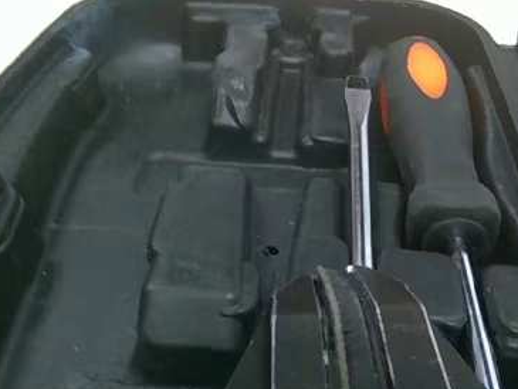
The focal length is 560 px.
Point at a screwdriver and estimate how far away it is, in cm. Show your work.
Position in the image: (452, 210)
Opposite edges: (406, 232), (498, 212)
Size in the image = sqrt((498 - 406)^2 + (232 - 212)^2) = 94 px
True size ≈ 2.1 cm
Depth = focal length * true size / size in the image = 560 * 2.1 / 94 = 12.5 cm
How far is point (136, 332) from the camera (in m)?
0.109
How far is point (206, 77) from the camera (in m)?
0.187
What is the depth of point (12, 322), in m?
0.115
